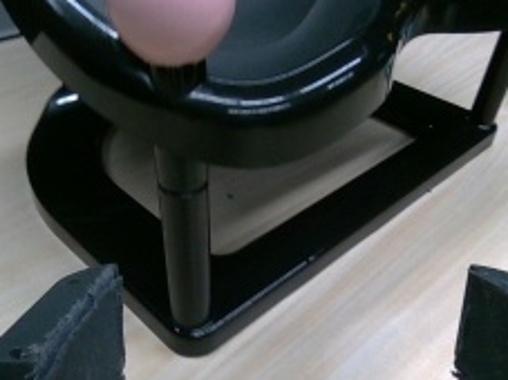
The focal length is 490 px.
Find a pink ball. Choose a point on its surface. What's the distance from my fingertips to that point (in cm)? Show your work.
Where the fingertips would meet: at (289, 294), depth: about 11.4 cm
Pink ball: at (171, 25), depth: about 11.0 cm
Ahead = object depth - fingertip depth = 11.0 - 11.4 = -0.4 cm
Right of the fingertips: about -2.7 cm
Down from the fingertips: about -6.1 cm
Total distance = sqrt(ahead^2 + right^2 + down^2) = sqrt((-0.4)^2 + (-2.7)^2 + (-6.1)^2) = 6.7 cm
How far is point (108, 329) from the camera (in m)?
0.088
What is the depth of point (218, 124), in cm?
12.9
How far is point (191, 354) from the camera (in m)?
0.196
